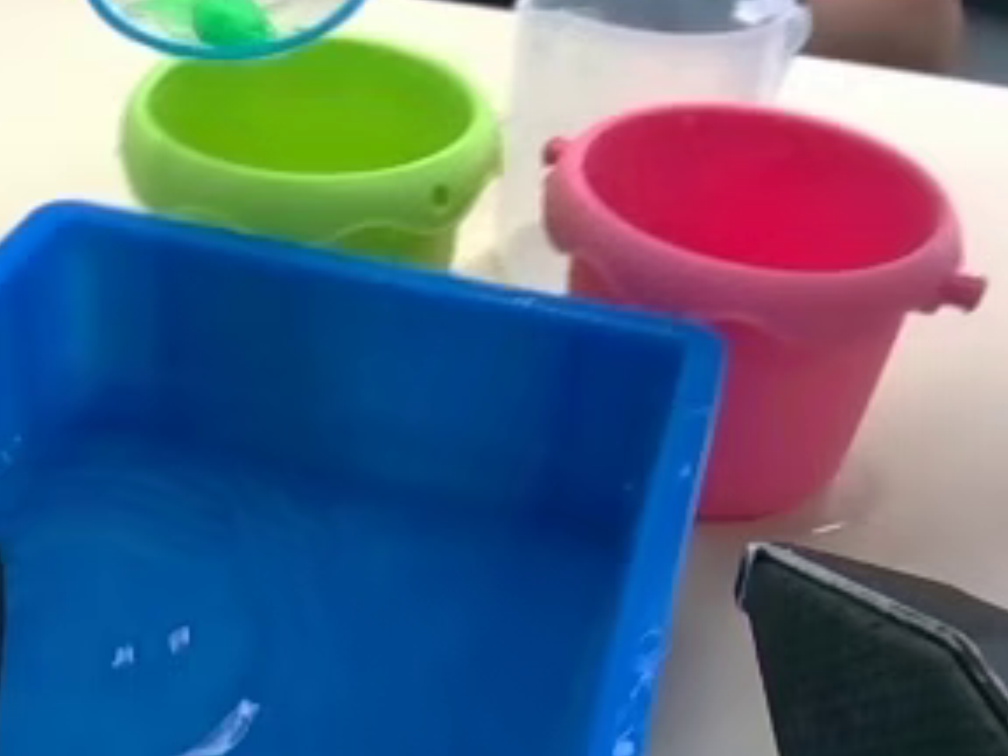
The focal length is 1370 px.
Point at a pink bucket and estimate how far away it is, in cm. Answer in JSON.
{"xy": [680, 208], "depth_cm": 39.9}
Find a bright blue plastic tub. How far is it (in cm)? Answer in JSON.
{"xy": [341, 523], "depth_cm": 36.6}
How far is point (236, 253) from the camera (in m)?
0.349
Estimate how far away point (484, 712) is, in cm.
31.2
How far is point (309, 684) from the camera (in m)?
0.318
